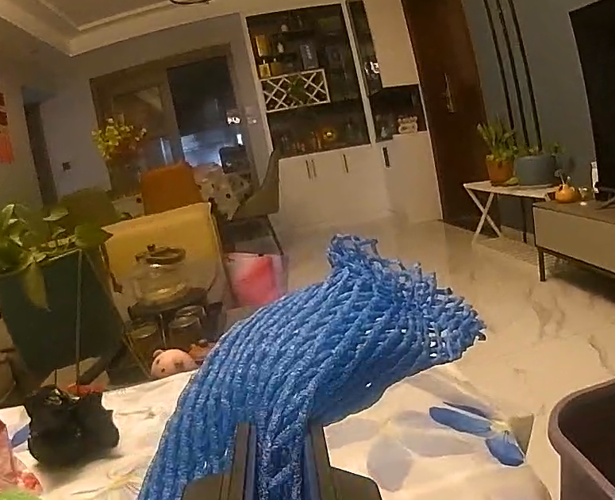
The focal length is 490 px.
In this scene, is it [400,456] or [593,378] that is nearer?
[400,456]

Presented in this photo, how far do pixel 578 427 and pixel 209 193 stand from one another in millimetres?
3267

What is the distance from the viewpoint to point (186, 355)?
74.5 centimetres

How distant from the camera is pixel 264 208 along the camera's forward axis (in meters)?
3.66

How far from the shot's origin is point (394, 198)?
4.71 meters

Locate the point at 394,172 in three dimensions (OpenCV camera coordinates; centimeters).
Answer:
(82.2, -74.2, 457.6)

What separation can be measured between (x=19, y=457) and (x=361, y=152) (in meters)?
4.78

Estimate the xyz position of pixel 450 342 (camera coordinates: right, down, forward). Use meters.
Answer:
(0.047, 0.029, 0.156)

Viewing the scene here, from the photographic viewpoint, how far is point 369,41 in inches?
177.63

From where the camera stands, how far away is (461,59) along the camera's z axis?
11.249ft

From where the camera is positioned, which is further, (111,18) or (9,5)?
(111,18)

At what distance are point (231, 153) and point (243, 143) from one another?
161mm

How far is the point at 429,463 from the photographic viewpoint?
249 millimetres

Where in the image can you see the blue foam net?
(305, 356)

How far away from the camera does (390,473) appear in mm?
243

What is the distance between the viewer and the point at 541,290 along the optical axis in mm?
2081

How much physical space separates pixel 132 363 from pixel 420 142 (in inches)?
158.92
